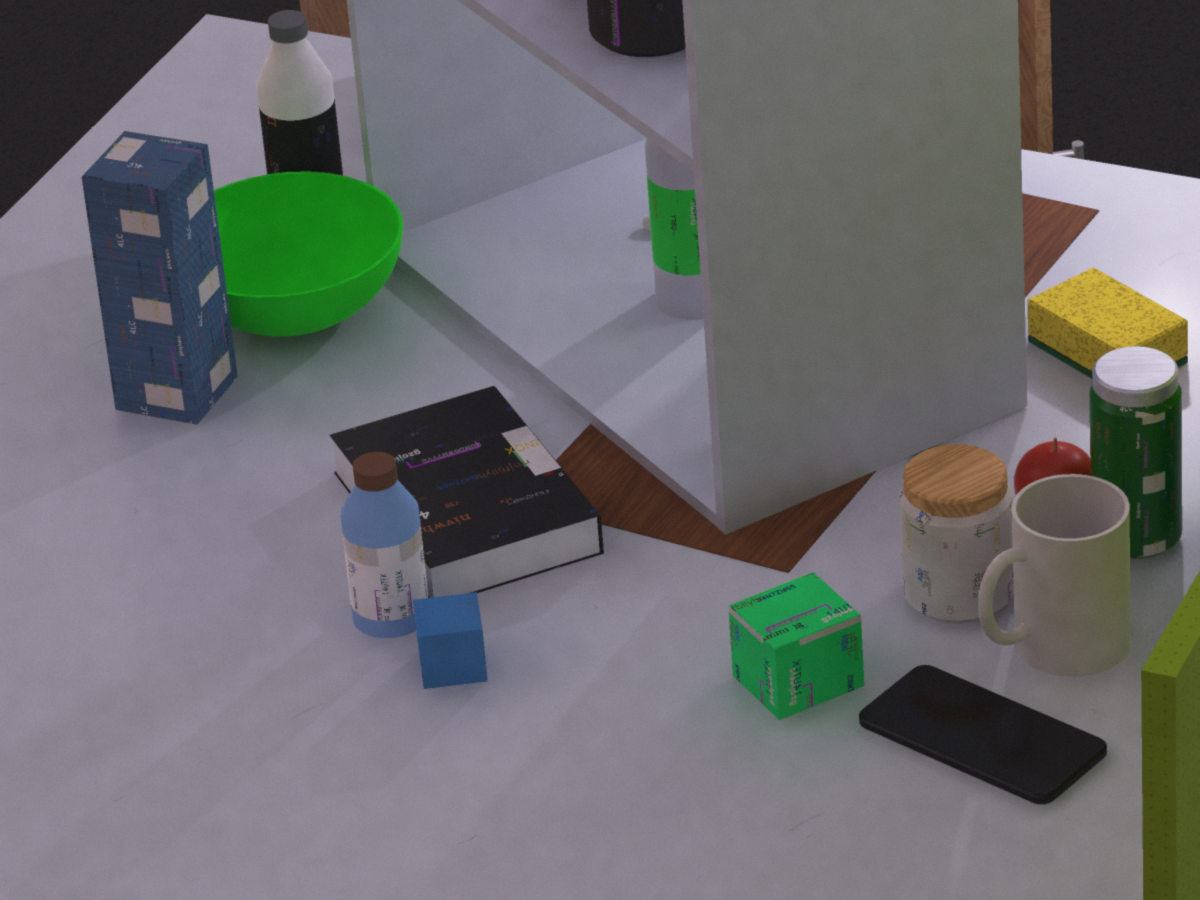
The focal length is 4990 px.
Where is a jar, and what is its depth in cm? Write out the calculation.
Pixel: (954, 530)
Endpoints: (956, 444), (956, 621)
Size in pixels = 621 - 444 = 177 px
True size: about 12.3 cm
Distance from the camera = focal length * true size / size in pixels = 4990 * 12.3 / 177 = 346.8 cm
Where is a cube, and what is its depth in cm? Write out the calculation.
Pixel: (450, 640)
Endpoints: (445, 596), (455, 684)
Size in pixels = sqrt((455 - 445)^2 + (684 - 596)^2) = 89 px
True size: about 6.1 cm
Distance from the camera = focal length * true size / size in pixels = 4990 * 6.1 / 89 = 342.0 cm
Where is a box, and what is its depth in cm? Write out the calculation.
Pixel: (796, 645)
Endpoints: (774, 587), (819, 703)
Size in pixels = sqrt((819 - 774)^2 + (703 - 587)^2) = 124 px
True size: about 8.5 cm
Distance from the camera = focal length * true size / size in pixels = 4990 * 8.5 / 124 = 342.1 cm
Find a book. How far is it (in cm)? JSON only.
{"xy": [479, 492], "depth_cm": 358.2}
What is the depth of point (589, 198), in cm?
395.4
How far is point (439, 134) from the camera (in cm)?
390.7
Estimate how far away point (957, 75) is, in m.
3.50
